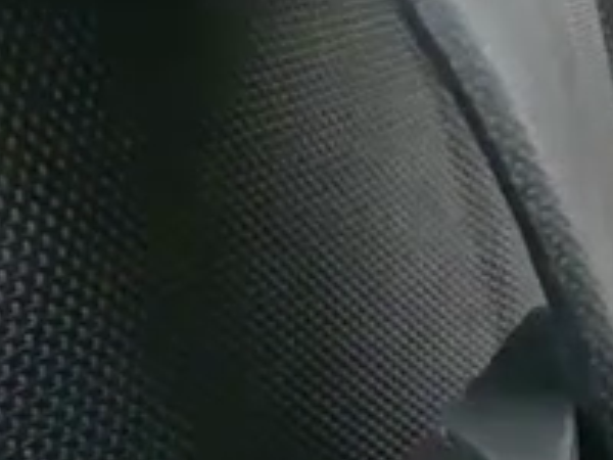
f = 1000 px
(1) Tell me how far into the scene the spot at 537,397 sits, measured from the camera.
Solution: 80 mm
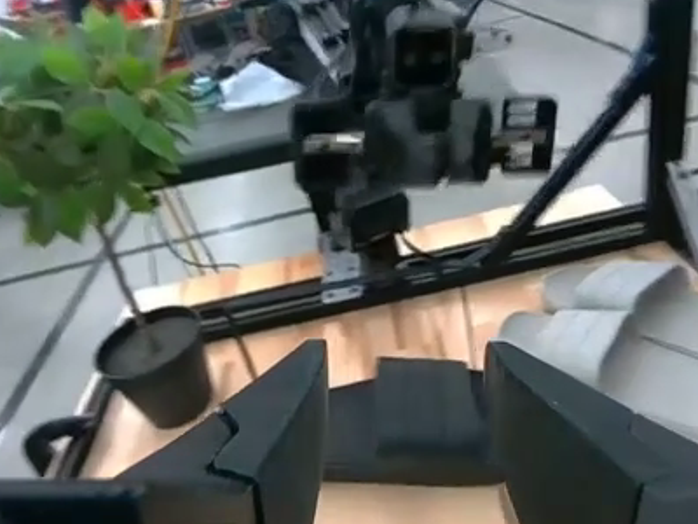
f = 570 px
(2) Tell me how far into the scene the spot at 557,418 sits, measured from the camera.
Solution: 74 mm
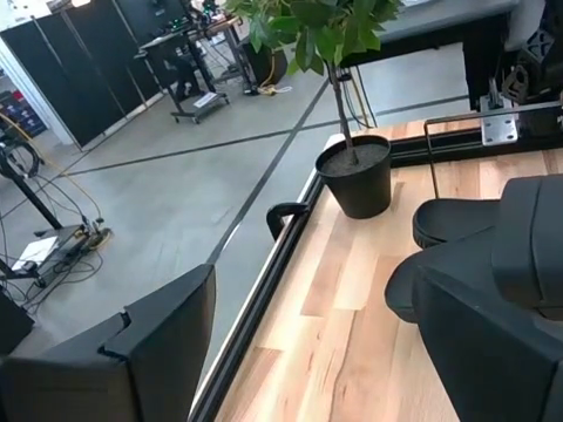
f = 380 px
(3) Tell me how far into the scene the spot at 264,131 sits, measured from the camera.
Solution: 3464 mm
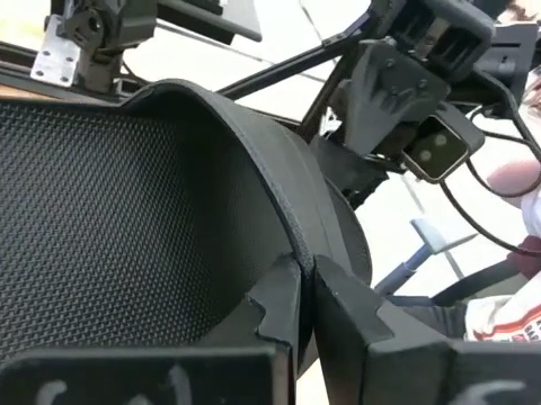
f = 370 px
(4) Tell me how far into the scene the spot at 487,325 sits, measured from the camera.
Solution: 748 mm
